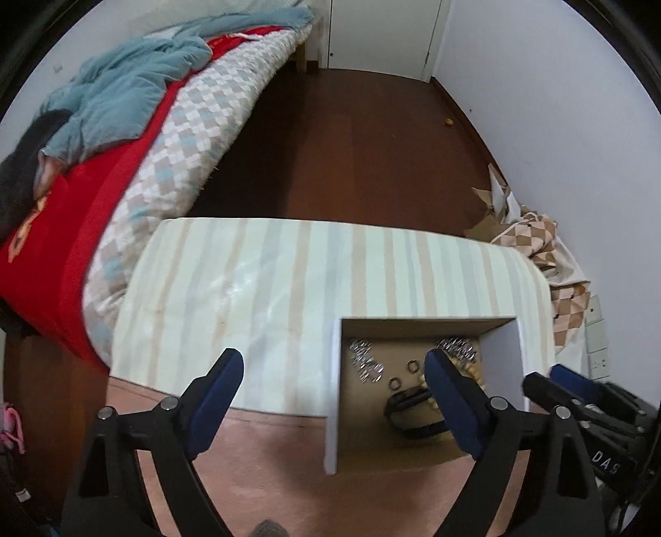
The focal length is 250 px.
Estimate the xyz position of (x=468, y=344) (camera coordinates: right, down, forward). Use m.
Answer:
(0.151, 0.071, 0.245)

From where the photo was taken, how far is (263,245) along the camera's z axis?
29.0cm

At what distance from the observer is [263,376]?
230mm

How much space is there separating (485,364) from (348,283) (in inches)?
7.24

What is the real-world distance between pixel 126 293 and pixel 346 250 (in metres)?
0.294

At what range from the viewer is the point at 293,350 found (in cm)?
24.4

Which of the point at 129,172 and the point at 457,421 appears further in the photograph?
the point at 129,172

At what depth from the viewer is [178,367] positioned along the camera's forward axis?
22.4cm

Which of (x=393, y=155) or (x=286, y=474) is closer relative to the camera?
(x=286, y=474)

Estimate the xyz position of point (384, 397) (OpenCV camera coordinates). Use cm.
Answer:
(5.1, 11.7, 22.7)

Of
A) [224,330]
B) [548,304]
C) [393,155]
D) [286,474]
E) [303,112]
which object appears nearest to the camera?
[286,474]

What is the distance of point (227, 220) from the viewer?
0.994 ft

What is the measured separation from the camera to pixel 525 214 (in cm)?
68.2

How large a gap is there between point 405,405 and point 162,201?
41.7 centimetres

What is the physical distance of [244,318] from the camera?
0.253m

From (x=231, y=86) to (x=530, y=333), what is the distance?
799 mm

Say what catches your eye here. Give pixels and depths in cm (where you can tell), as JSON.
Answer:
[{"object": "black band", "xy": [409, 398]}, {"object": "striped table", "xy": [256, 289], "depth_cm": 26.7}, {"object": "beige bead bracelet", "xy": [469, 370]}, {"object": "silver chain", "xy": [457, 345]}, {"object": "white box", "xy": [336, 397], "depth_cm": 16.3}, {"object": "bed", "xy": [136, 136], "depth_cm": 31.1}]

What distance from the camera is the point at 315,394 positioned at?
227mm
